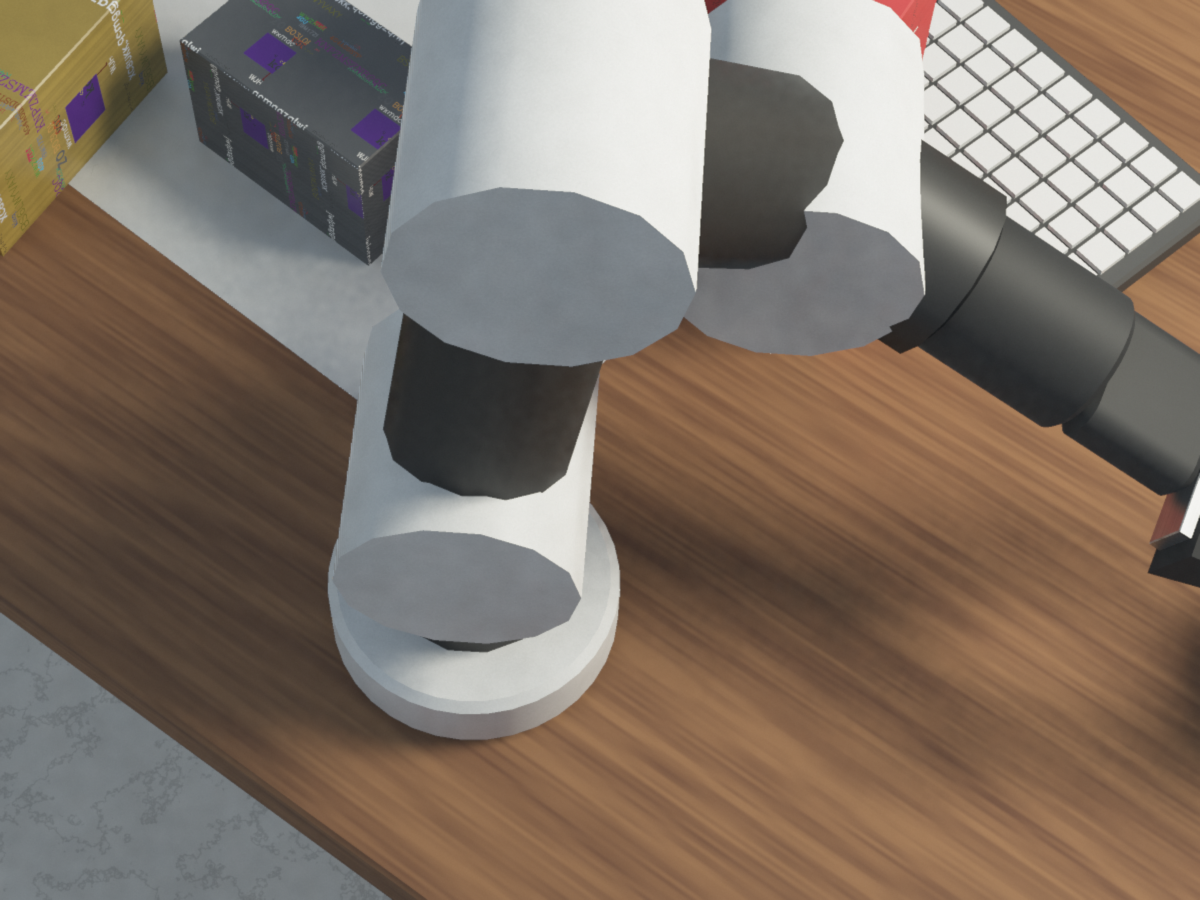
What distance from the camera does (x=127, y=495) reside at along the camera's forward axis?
40.41 inches

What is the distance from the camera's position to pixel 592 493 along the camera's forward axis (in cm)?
103.4

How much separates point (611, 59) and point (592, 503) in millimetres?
381

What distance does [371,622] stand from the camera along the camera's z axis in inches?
37.79

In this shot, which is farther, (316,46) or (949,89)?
(949,89)

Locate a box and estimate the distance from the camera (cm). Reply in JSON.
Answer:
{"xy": [304, 108], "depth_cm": 104.1}

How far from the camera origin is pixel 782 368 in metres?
1.070

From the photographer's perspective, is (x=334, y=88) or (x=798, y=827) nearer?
(x=798, y=827)

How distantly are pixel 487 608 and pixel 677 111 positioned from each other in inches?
10.31

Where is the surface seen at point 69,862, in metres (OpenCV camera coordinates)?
(-0.437, 0.340, 1.894)

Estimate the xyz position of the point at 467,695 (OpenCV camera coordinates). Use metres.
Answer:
(-0.054, 0.101, 0.945)

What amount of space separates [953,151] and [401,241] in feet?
1.656

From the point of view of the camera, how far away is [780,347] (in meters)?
0.871

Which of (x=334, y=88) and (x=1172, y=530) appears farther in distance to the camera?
(x=334, y=88)

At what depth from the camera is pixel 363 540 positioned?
844mm

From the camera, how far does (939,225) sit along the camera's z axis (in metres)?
0.836

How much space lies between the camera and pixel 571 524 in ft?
2.824

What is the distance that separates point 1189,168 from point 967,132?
0.357ft
